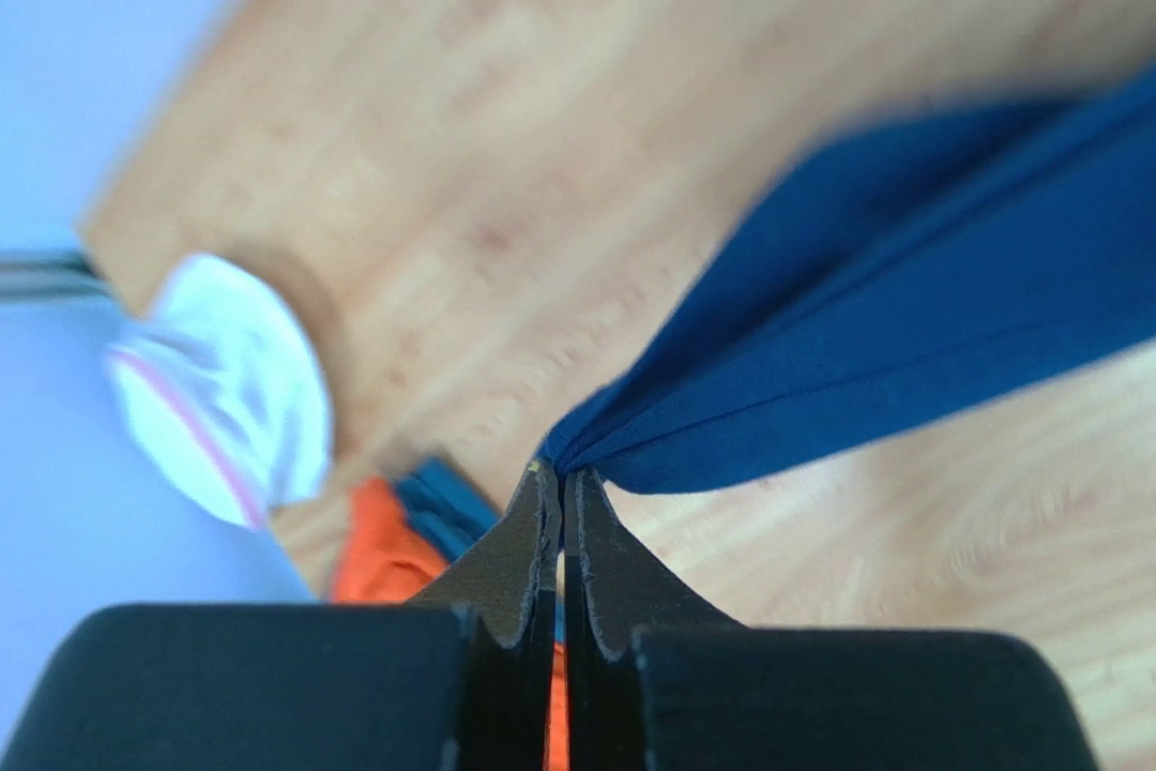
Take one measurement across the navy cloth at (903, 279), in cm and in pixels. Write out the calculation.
Actual span ≈ 13.6 cm
Edge pixels: (857, 136), (947, 414)
Span in pixels = √((947 − 857)² + (414 − 136)²) = 292 px
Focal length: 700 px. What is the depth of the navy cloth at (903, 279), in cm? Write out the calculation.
Distance from the camera = focal length × actual span ÷ span in pixels = 700 × 13.6 ÷ 292 = 32.6 cm
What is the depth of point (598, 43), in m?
0.374
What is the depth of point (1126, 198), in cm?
27.6
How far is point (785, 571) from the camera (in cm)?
39.2
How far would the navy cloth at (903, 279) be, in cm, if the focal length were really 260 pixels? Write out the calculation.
Distance from the camera = focal length × actual span ÷ span in pixels = 260 × 13.6 ÷ 292 = 12.1 cm
